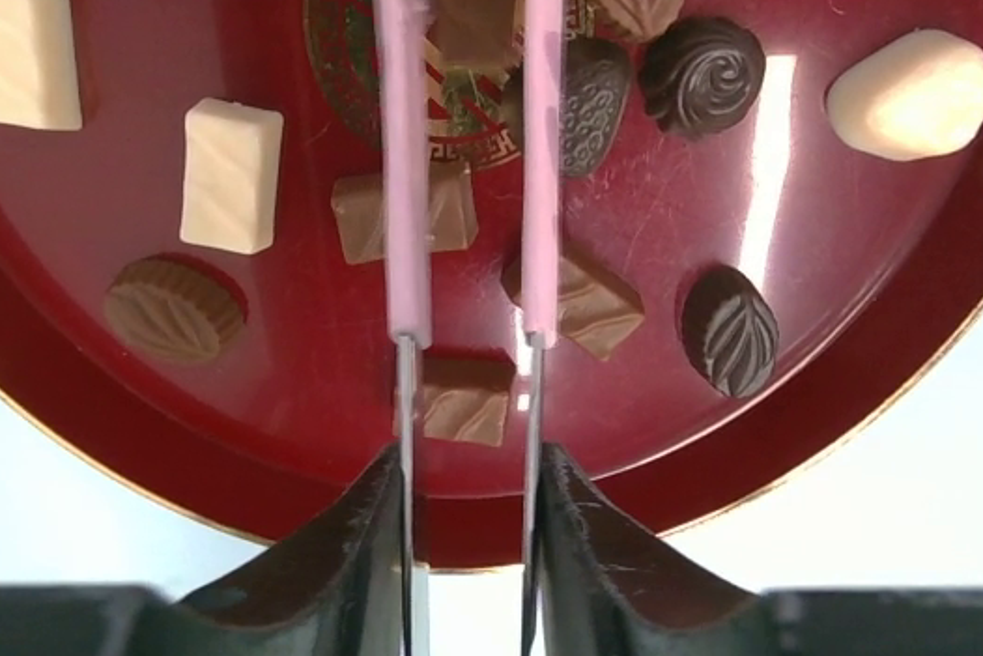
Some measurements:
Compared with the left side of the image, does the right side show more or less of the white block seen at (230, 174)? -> Less
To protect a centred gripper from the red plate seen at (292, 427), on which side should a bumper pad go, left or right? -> Left
